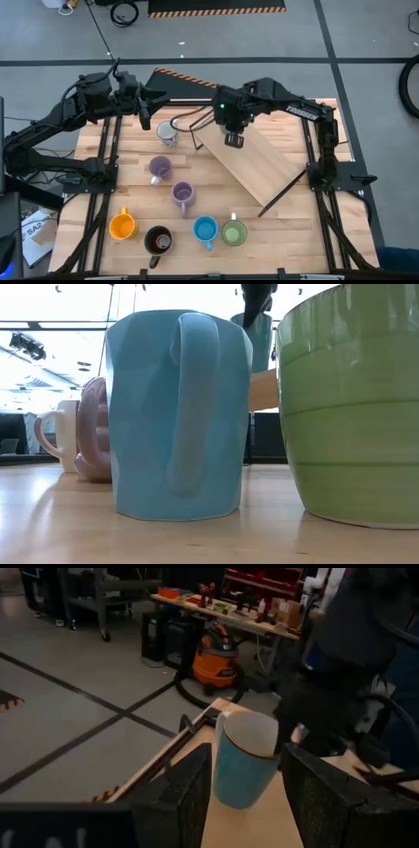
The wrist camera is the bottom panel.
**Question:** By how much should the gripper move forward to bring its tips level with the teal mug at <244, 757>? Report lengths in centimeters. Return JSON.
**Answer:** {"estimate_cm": 17.3}

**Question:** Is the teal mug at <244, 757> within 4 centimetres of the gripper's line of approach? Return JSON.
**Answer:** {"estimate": false}

